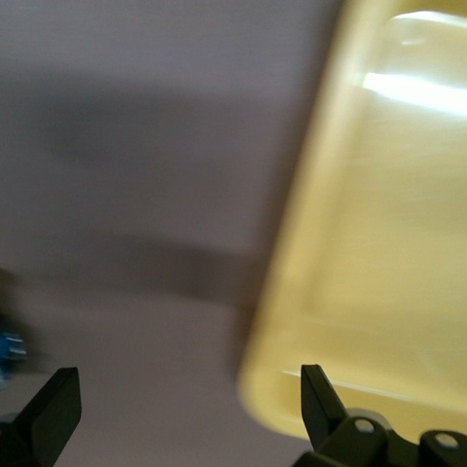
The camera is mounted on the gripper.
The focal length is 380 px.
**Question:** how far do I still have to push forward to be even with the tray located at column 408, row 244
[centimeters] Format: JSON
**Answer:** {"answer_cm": 5.4}

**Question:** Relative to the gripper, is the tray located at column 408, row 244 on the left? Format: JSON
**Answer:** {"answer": false}

